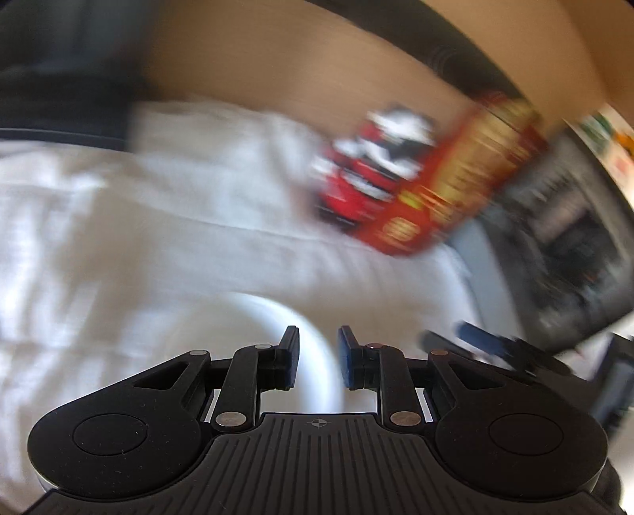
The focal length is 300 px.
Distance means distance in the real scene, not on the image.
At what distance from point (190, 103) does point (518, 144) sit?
1.696 ft

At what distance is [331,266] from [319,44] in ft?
1.102

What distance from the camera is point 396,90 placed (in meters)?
0.407

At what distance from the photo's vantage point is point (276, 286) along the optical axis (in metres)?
0.399

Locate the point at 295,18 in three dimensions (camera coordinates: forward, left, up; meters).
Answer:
(0.294, 0.030, 0.322)

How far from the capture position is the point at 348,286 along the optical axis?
45.9 centimetres

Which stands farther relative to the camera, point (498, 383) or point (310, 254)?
point (310, 254)

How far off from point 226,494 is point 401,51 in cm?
48.7

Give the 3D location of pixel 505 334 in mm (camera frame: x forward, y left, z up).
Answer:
(465, -353, -136)

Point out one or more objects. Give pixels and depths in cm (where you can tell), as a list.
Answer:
- white bowl (277, 336)
- white cloth (158, 237): 34.0 cm

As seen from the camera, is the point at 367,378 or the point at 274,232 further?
the point at 274,232

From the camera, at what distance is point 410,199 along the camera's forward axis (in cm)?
43.7

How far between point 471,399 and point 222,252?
0.363 m

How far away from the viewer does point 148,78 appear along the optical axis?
32.7 centimetres

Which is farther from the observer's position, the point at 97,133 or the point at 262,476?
the point at 97,133

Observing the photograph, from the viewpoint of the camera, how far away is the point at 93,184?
0.270 meters

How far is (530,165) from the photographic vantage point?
1.477ft

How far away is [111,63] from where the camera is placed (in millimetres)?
199
